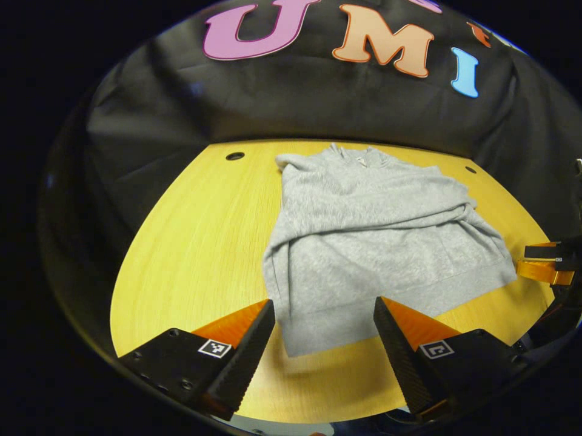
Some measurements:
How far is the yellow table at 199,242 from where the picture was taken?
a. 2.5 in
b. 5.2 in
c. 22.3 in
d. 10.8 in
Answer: d
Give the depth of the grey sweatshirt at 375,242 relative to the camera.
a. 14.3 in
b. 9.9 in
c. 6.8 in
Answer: b
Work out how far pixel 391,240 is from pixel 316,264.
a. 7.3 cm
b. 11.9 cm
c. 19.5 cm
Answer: b
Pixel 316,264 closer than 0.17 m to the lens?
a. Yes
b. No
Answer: b
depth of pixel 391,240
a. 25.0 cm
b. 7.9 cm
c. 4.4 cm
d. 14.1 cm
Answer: a
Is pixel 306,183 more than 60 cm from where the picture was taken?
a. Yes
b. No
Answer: b
